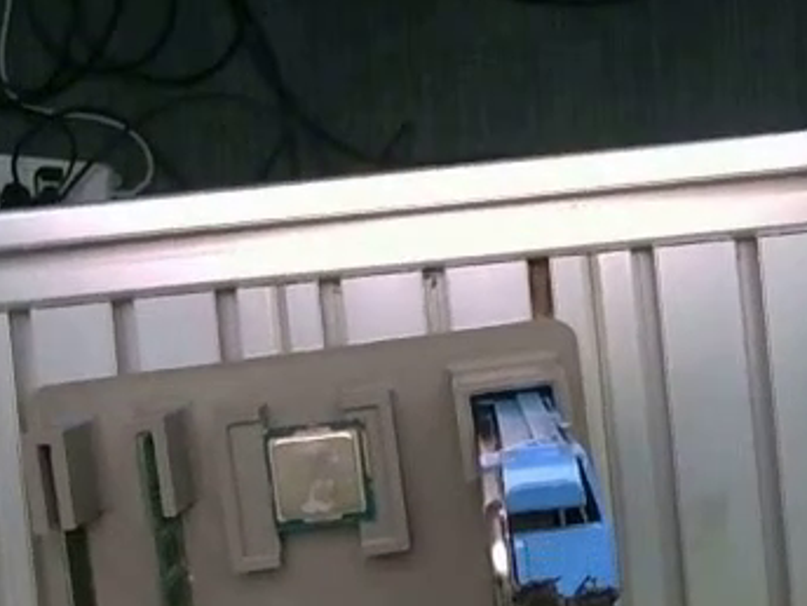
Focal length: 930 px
**In the real world, how wide is the processor chip?**
3.2 centimeters

**Find the distance between the processor chip and the camera.**
33.2 centimeters

